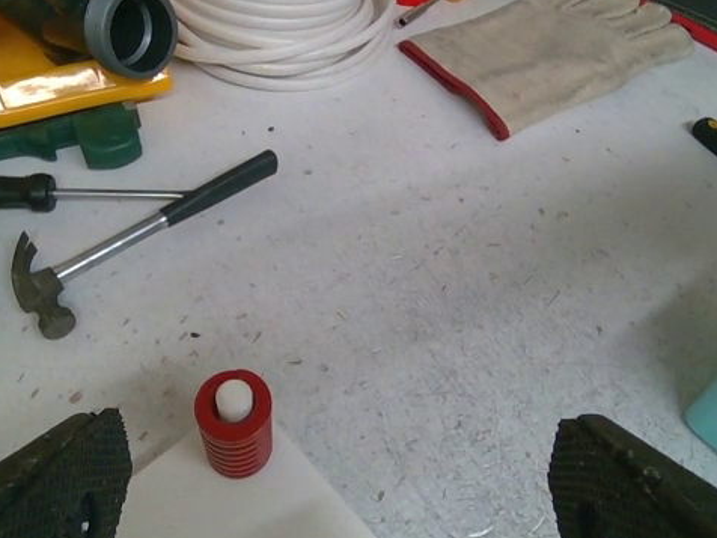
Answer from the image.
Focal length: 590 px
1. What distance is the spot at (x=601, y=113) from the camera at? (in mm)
~463 millimetres
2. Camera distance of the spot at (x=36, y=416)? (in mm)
~277 millimetres
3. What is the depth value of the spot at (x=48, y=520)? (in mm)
~74 millimetres
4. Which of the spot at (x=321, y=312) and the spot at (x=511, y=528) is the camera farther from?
the spot at (x=321, y=312)
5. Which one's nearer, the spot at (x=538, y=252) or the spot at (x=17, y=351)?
the spot at (x=17, y=351)
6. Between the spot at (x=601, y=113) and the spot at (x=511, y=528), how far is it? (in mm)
~330 millimetres
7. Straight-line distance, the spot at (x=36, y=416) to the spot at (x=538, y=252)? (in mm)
~295 millimetres
